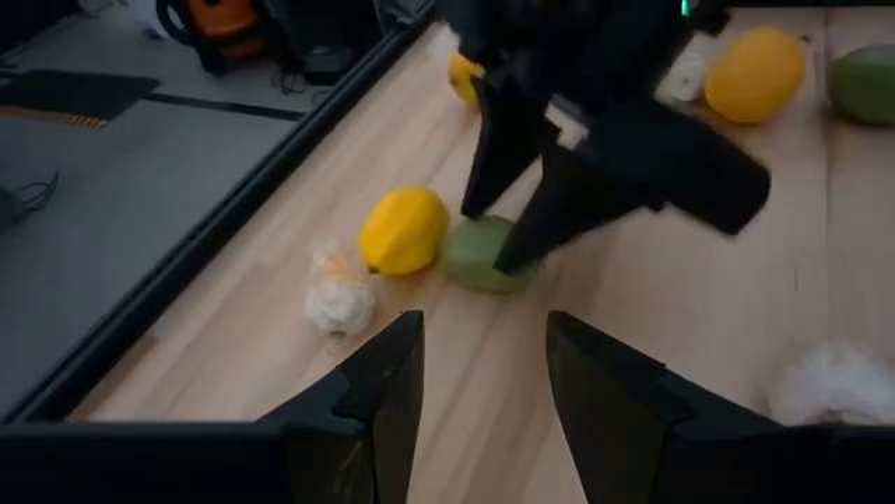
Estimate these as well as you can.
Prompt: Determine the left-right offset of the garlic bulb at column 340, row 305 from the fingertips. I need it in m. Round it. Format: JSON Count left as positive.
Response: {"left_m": 0.07}

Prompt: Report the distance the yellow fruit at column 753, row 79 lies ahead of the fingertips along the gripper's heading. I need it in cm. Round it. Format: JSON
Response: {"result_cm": 23}

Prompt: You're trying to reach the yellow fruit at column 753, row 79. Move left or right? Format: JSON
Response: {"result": "right"}

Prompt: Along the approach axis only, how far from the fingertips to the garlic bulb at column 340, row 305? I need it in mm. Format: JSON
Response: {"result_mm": 133}

